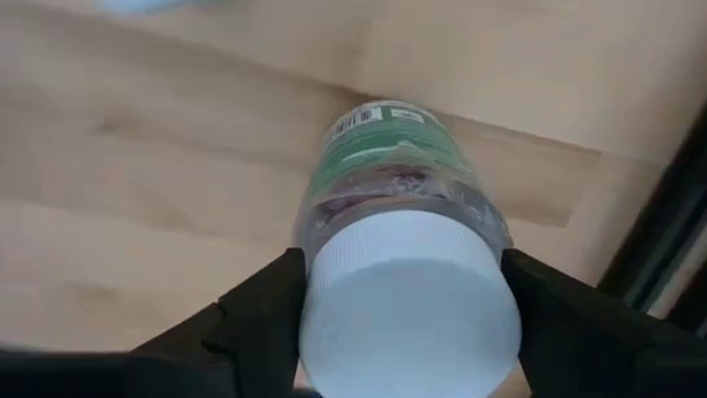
Say the depth of pixel (627, 308). Give it in cm. About 7.2 centimeters from the camera.
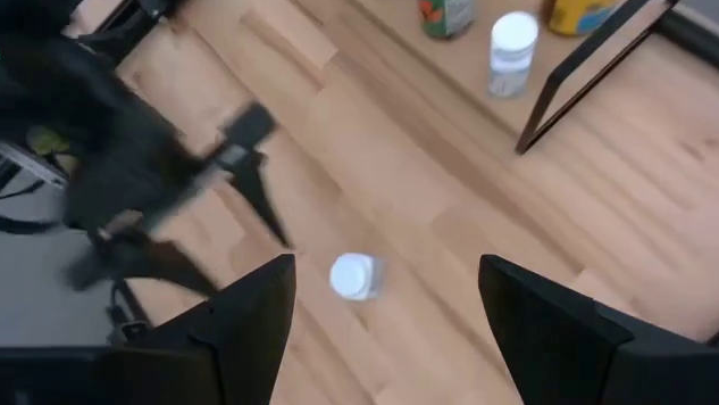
Say the depth of pixel (437, 288). Give it in cm. About 43.6 centimeters from the camera.
